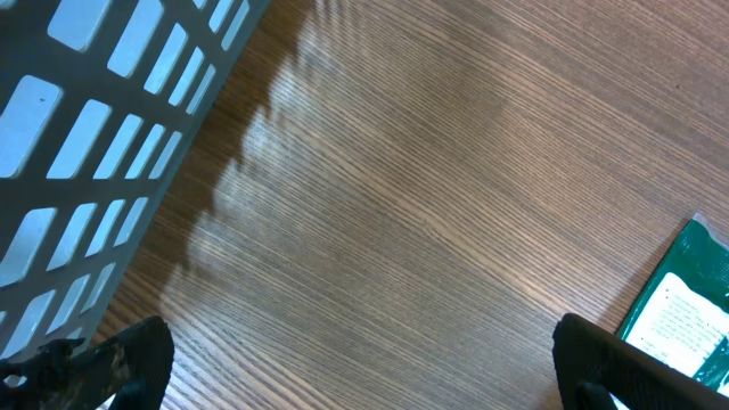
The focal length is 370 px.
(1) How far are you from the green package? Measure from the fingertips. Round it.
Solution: roughly 0.26 m
